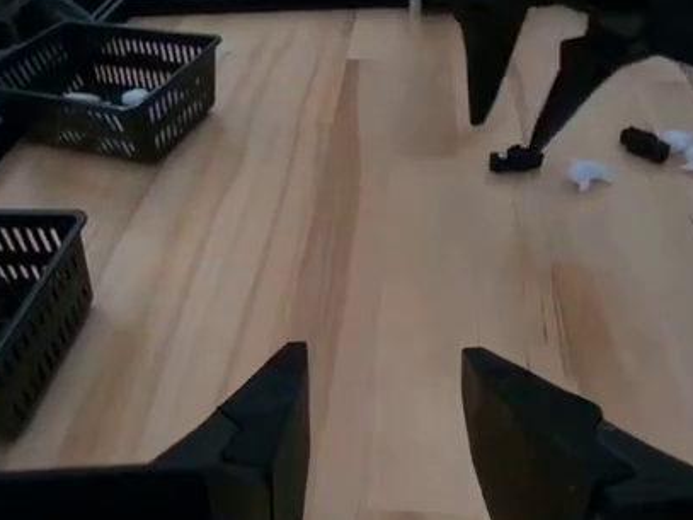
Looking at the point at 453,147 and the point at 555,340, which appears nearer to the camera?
the point at 555,340

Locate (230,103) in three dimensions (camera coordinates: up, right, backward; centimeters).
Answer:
(12.8, -9.4, -45.8)

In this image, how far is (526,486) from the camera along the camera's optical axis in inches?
3.04

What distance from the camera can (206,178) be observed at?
15.18 inches

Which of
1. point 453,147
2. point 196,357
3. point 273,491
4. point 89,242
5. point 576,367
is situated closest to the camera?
point 273,491

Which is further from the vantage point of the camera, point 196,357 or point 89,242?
point 89,242

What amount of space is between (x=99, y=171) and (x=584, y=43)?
1.062 feet

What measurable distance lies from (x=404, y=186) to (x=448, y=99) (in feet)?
0.380

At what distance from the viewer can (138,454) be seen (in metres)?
0.241

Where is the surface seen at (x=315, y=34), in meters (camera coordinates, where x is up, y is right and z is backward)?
(0.217, -0.029, -0.540)

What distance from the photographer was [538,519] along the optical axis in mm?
74

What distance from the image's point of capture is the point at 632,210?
0.328 m

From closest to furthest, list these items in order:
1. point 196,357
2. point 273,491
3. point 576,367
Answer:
point 273,491, point 576,367, point 196,357

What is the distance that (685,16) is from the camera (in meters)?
0.226

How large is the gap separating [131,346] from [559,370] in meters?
0.212

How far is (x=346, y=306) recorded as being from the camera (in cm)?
29.2

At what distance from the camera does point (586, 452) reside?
0.216 feet

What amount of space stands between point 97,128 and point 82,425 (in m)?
0.220

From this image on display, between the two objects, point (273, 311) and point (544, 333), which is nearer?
point (544, 333)

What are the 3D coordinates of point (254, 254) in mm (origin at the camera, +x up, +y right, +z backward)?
(3, -54, -326)

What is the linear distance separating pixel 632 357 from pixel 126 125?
1.096ft

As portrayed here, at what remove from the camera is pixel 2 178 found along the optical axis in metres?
0.404

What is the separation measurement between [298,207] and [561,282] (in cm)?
16.5
